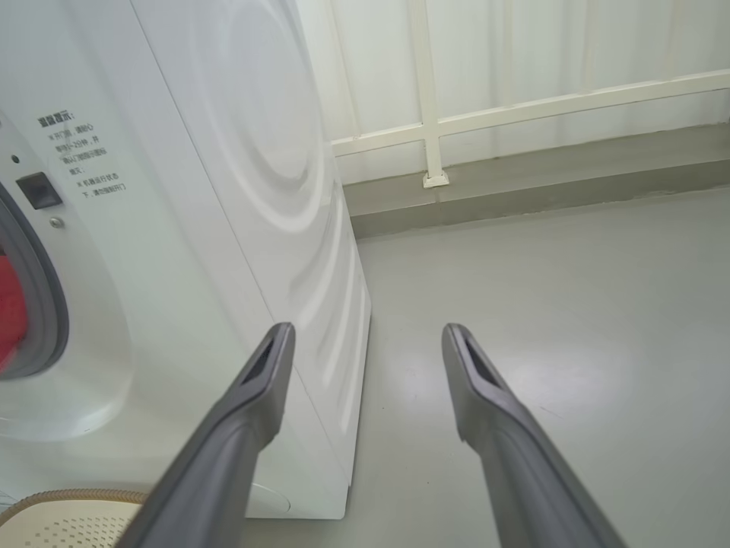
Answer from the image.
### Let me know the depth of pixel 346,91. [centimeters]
98.1 centimeters.

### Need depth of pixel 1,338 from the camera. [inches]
Estimated at 11.6 inches.

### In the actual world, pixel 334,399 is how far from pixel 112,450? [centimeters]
Roughly 24.9 centimeters in a straight line.

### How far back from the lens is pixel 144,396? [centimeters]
Depth: 32.1 centimeters.

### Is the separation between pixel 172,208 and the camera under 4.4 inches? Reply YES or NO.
NO

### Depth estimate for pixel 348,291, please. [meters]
0.603 meters.

